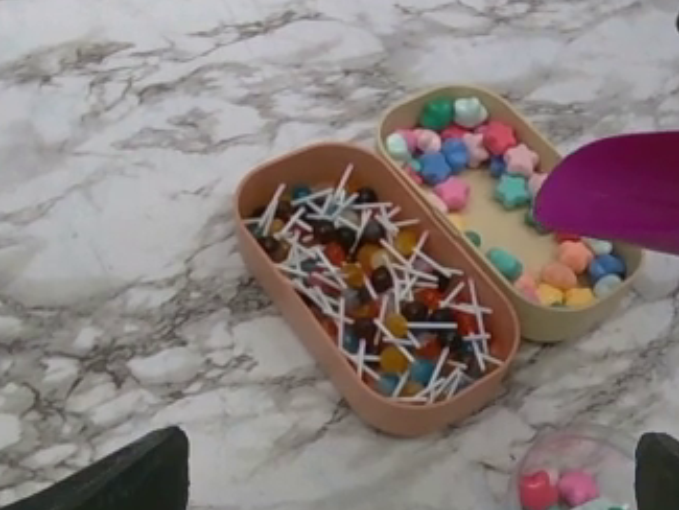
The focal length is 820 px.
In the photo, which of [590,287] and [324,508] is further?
[590,287]

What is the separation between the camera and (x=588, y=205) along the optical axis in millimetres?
394

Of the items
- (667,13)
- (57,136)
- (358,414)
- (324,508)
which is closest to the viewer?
(324,508)

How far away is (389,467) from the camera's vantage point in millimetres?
438

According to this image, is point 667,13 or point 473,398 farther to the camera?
point 667,13

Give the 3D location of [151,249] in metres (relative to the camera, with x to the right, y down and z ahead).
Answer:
(-0.113, -0.002, 0.520)

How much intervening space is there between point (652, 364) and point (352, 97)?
0.944ft

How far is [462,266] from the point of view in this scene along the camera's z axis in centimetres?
48.1

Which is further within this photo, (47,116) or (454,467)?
(47,116)

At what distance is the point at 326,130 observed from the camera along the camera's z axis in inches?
23.30

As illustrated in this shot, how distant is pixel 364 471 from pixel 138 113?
29.9cm

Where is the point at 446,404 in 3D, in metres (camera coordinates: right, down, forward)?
(0.055, 0.077, 0.417)

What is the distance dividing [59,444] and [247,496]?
10.2cm

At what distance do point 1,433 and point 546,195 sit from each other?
30.9cm

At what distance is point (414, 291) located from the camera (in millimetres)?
487

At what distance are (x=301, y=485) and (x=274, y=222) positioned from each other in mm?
161

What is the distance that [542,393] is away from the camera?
47.0cm

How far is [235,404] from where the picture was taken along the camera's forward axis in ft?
1.503

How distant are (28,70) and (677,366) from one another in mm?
481

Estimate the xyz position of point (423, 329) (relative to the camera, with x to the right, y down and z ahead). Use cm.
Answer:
(4.8, 4.2, 46.3)

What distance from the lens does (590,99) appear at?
2.074 ft

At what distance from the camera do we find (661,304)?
516 mm

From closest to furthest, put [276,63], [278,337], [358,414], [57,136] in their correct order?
[358,414]
[278,337]
[57,136]
[276,63]
